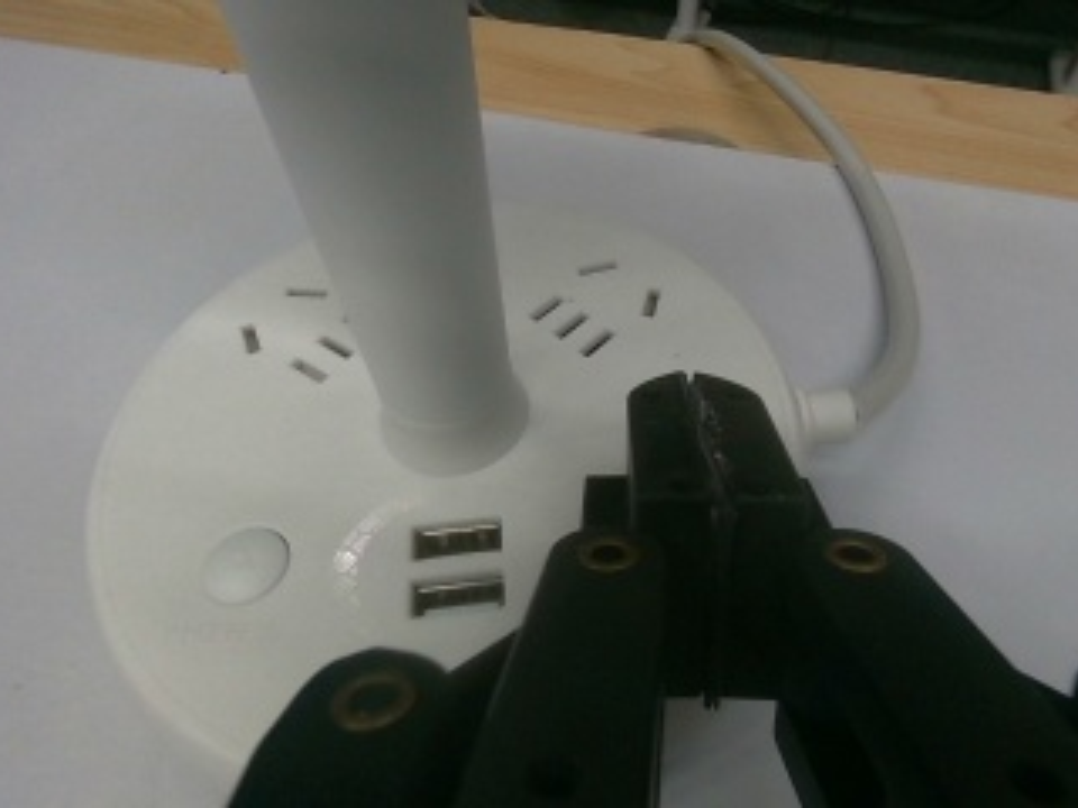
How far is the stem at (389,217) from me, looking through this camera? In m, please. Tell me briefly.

Roughly 0.079 m.

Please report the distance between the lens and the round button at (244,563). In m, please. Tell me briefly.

Estimated at 0.107 m.

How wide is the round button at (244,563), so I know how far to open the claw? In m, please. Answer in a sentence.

I'd say 0.012 m.

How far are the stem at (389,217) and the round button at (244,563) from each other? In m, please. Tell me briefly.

Roughly 0.059 m.

